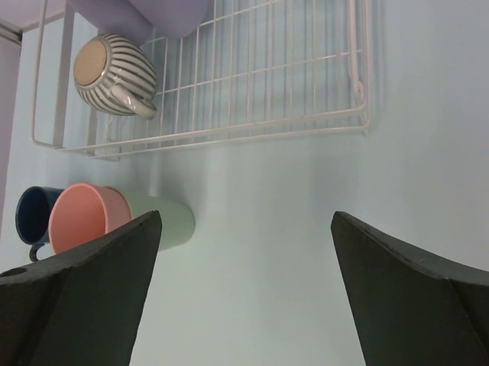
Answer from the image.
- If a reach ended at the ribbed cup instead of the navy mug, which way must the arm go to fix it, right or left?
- Left.
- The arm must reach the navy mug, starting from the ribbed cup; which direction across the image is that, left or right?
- Left.
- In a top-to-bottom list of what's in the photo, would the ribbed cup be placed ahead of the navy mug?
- Yes.
